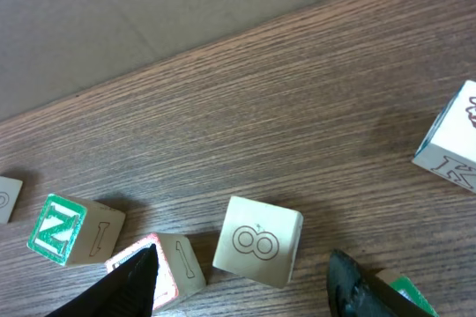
From fingertips to the teal-and-green printed cube at x=73, y=237, what's the distance in mm? No need to be exact. Number only.
97
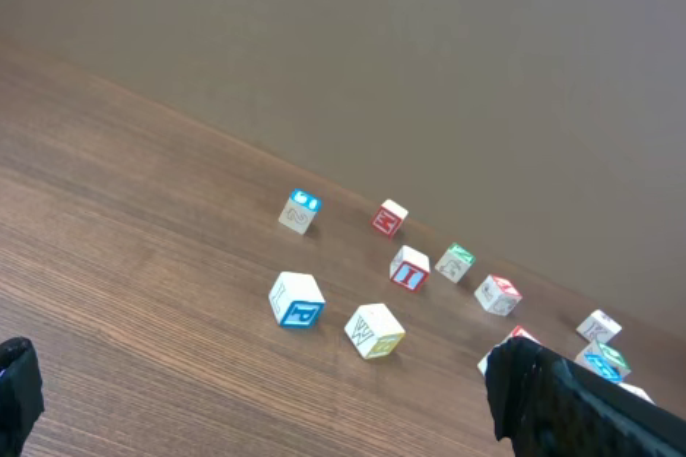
From fingertips to the cube at x=374, y=327, what's the distance in mm? No need to be exact. Number only.
291
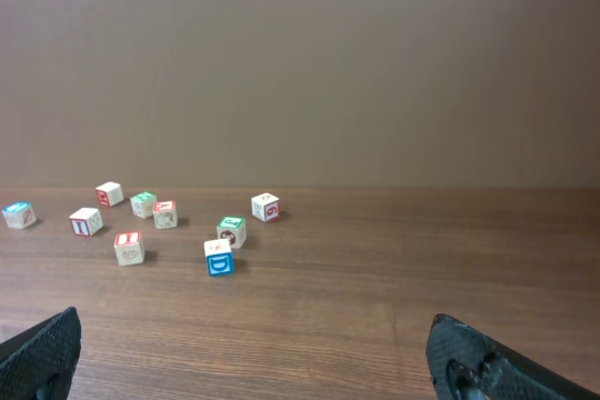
From fingertips to the cube at x=217, y=248, what's the distance in mm? No need to be exact. Number only.
326
